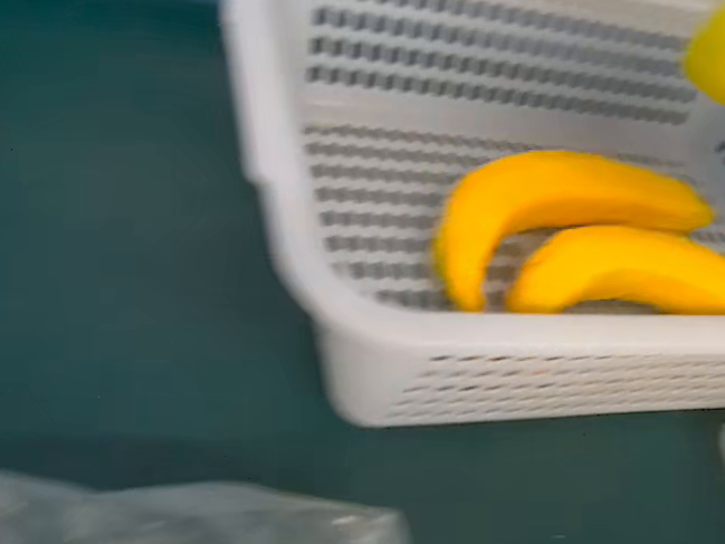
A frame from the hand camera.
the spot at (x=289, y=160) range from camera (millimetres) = 233
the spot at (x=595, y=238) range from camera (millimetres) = 337
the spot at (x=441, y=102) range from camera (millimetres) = 417
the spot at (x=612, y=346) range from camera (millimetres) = 237
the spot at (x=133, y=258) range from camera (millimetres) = 321
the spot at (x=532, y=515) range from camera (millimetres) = 286
